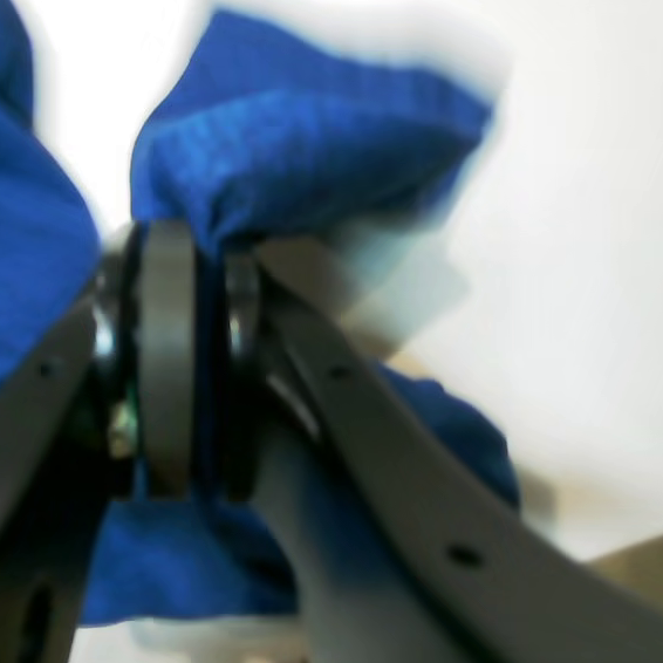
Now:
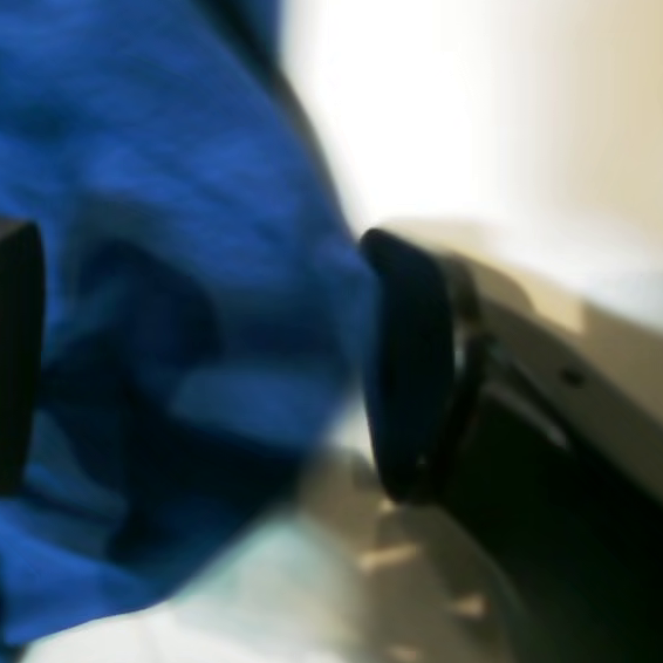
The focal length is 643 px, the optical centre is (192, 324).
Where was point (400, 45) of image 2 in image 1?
[112, 191]
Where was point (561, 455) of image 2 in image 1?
on the gripper
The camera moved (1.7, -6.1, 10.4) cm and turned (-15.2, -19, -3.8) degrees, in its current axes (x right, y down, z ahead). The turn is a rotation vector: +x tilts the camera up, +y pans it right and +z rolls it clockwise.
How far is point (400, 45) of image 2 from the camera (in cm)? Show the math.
Same point in image 1: (112, 191)
Lens distortion: small
Without the rotation = (112, 191) rotated by (15.2, 19, 3.8) degrees = (348, -6)
Parallax in x = 348 - 400 = -52 px
Pixels from centre = 348 - 192 = 156 px
Depth = (focal length × move right - pixels from centre × move ahead) / parallax = (643 × 1.7 - 156 × 10.4) / (-52) = (1093.1 - 1622.4) / (-52) = -529.3 / (-52) = 10.2 cm
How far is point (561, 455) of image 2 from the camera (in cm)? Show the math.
Same point in image 1: it moves with the camera, so can't triangulate
Estimated depth ≈ 6.5 cm
